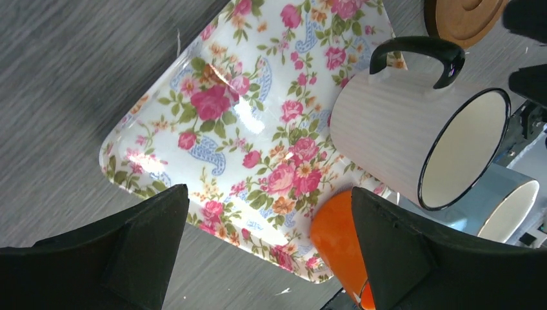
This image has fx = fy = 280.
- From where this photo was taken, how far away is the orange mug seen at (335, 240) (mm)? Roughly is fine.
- 261mm
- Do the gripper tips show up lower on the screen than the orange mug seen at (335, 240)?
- No
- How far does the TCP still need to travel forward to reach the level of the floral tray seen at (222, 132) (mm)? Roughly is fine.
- 60mm
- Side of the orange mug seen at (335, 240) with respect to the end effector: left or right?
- Right
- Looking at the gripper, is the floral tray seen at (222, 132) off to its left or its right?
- Left
